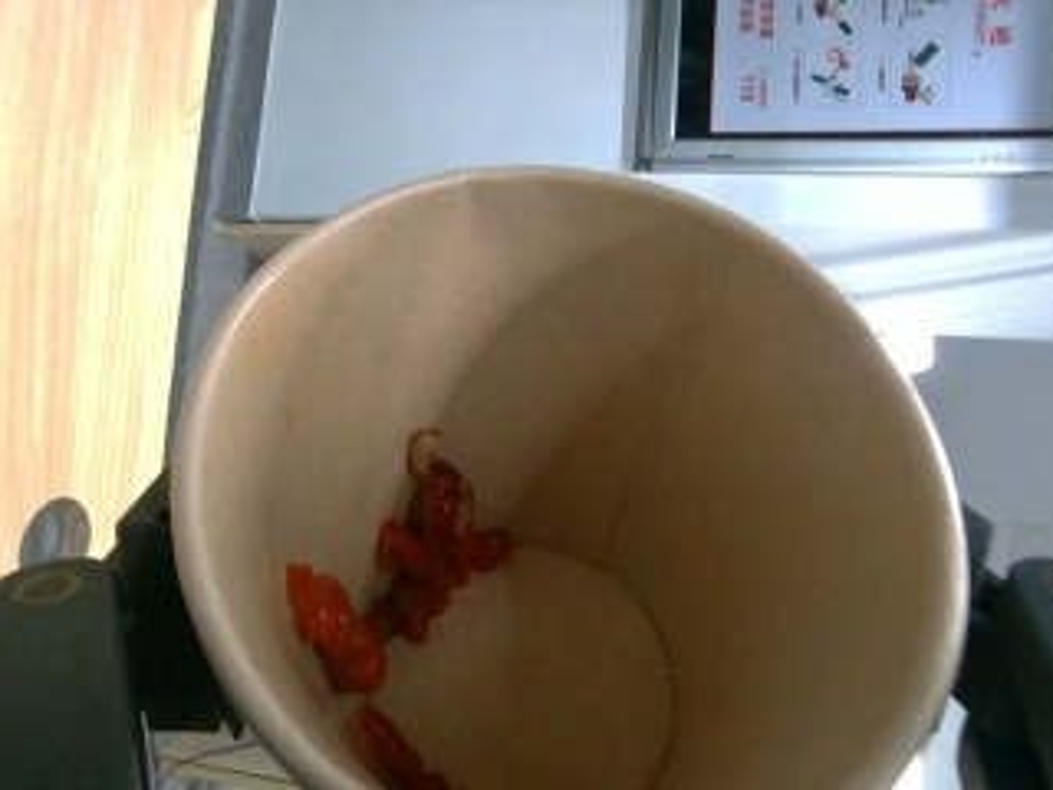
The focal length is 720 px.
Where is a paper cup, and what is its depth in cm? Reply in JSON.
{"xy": [705, 640], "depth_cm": 12.0}
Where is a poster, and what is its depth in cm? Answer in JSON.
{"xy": [847, 67], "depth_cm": 134.8}
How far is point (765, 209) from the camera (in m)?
1.360
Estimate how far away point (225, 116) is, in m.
1.574
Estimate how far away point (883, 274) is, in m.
1.576
